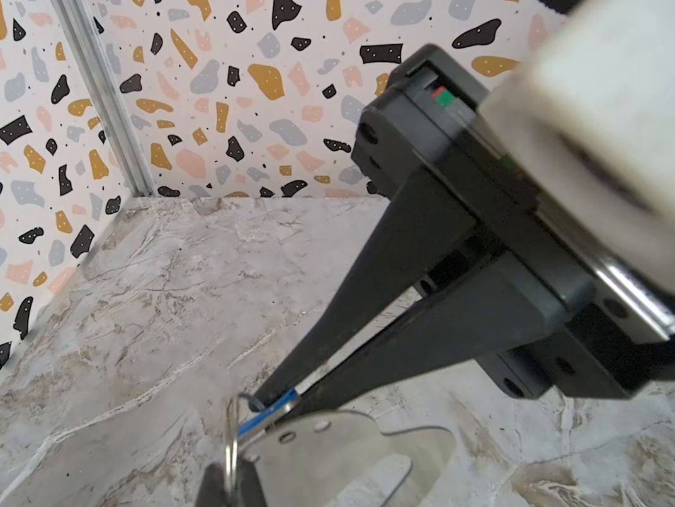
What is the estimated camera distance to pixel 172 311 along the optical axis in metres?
0.50

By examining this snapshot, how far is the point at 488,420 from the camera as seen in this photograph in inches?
16.02

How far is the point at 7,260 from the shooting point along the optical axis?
0.47 metres

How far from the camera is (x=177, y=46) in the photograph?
594mm

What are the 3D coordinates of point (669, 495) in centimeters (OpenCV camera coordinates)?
(22.3, 15.8, 37.1)

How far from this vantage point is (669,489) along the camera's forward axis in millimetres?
373

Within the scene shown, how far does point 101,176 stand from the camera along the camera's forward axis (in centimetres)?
65.0

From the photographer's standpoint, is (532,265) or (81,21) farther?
(81,21)

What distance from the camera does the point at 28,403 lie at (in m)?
0.41

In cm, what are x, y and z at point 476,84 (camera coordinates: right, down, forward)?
(3.6, -4.3, 13.0)

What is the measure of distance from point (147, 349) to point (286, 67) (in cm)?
41.1

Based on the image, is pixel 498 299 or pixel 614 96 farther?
pixel 498 299

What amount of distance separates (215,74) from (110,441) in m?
0.49

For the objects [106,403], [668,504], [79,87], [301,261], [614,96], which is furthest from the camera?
[79,87]

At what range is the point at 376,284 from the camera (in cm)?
12.0

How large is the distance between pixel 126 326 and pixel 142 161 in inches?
13.91

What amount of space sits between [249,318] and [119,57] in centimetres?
45.4
